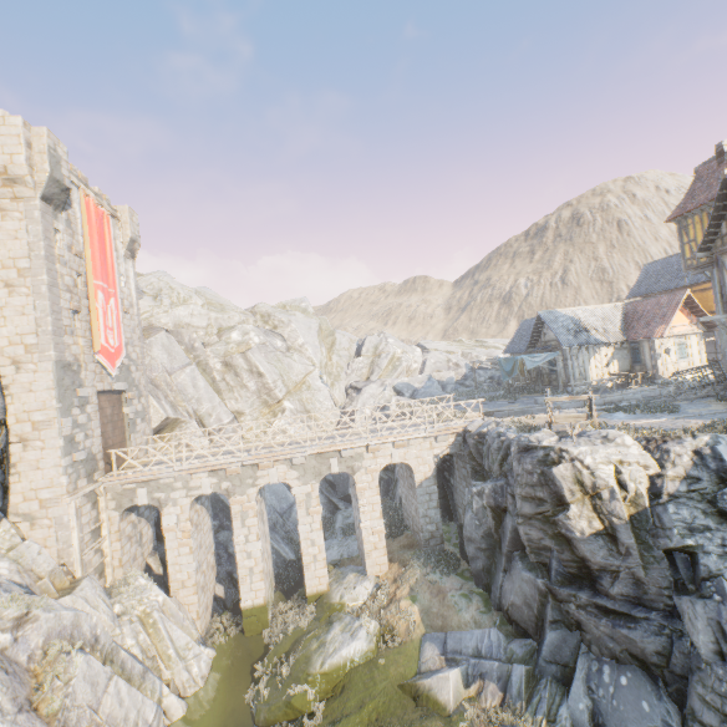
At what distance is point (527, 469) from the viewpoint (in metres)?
14.3

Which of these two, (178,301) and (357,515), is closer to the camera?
(357,515)

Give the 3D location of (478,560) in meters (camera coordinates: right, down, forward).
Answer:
(5.05, 8.61, 17.47)

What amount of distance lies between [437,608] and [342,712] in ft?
17.4

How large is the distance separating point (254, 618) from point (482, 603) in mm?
10528

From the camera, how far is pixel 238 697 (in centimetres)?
1568

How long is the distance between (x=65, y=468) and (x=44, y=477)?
2.48ft

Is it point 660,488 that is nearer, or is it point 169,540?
point 660,488

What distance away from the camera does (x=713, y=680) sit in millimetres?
9463

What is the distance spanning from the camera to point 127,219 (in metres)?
23.5

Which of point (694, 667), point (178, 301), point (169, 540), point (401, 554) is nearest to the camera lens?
point (694, 667)

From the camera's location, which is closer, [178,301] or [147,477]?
[147,477]

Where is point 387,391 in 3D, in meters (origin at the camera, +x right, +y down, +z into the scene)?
(2.38, 2.70, 38.46)

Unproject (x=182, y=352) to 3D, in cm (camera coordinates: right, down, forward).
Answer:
(-1405, -83, 3130)

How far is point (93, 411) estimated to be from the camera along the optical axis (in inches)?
726

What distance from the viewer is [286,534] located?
2764 centimetres

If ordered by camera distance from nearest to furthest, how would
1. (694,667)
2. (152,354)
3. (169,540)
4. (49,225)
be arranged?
(694,667), (49,225), (169,540), (152,354)

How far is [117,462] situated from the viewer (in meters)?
20.5

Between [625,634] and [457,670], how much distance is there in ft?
17.5

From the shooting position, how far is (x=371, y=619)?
639 inches

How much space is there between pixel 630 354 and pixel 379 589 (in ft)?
81.6

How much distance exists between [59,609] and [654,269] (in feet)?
144

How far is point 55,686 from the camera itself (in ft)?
36.2
